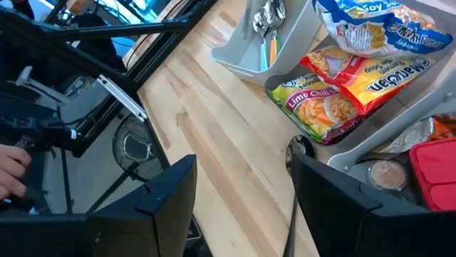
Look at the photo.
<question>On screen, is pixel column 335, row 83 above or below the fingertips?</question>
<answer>above</answer>
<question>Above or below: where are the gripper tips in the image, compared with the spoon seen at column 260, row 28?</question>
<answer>below</answer>
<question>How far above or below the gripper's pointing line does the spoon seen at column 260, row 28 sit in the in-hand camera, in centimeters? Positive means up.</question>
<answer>+7.7</answer>
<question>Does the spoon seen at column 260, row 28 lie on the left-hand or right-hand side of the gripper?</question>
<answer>right</answer>
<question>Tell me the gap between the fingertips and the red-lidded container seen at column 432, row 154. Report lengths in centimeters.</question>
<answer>20.9</answer>
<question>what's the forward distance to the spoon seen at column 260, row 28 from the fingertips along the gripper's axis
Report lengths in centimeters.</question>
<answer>40.4</answer>
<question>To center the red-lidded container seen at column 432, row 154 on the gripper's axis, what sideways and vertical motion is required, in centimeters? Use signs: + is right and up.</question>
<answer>(+18.2, -4.4)</answer>
